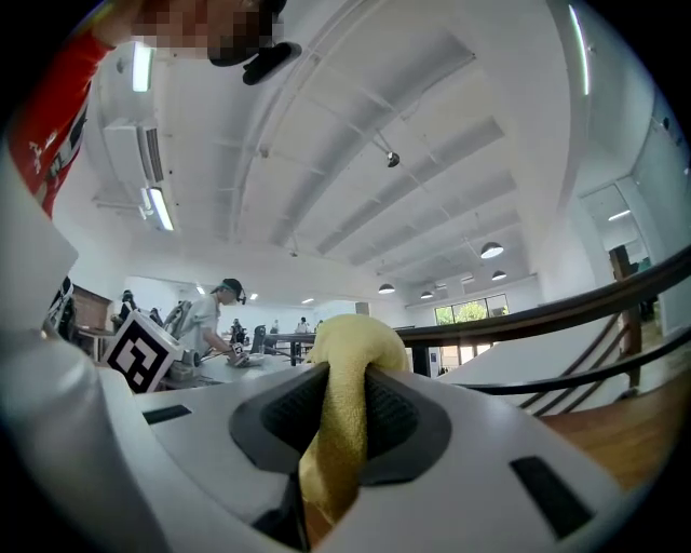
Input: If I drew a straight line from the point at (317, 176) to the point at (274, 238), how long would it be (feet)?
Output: around 7.6ft
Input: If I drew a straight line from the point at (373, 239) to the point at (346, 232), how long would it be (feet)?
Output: around 3.1ft
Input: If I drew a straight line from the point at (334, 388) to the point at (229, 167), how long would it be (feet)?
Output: around 11.2ft
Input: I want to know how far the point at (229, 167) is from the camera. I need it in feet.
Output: around 6.8ft
